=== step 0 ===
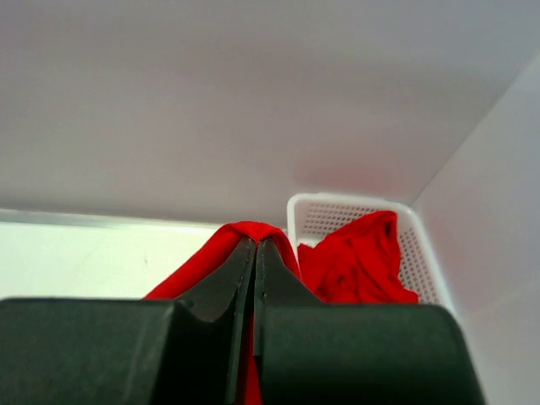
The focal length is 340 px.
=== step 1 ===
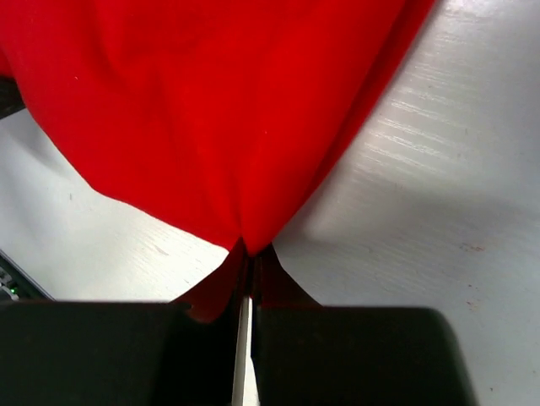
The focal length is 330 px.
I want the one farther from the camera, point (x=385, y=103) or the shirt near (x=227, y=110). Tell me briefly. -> I think the shirt near (x=227, y=110).
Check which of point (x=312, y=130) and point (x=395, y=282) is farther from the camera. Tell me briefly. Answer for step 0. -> It's point (x=395, y=282).
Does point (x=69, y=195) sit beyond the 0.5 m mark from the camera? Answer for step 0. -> Yes
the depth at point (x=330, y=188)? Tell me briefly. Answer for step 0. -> Roughly 0.638 m from the viewpoint.
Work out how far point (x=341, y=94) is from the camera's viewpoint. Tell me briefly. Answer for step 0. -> Looks like 0.476 m.
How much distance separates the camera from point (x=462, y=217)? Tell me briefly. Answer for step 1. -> 0.097 m, roughly.
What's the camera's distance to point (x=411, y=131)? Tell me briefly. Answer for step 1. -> It's roughly 0.096 m from the lens.
